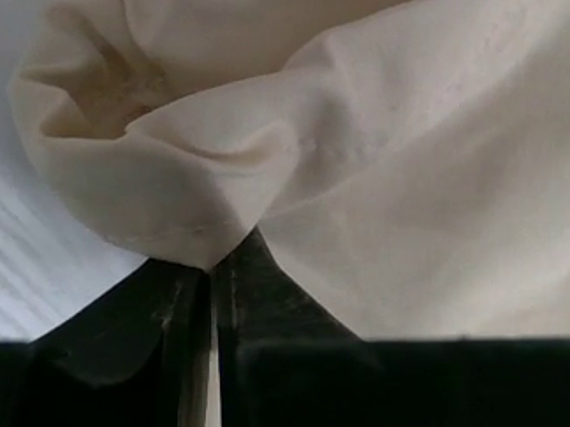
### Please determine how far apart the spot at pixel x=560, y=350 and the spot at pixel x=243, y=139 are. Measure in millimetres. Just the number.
103

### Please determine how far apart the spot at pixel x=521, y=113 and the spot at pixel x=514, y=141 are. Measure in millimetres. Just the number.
7

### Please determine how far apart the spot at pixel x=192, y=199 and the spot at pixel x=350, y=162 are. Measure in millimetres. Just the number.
37

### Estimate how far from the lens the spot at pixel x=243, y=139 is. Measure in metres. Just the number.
0.134

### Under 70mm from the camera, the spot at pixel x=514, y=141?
No.

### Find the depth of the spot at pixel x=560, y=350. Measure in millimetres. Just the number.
35

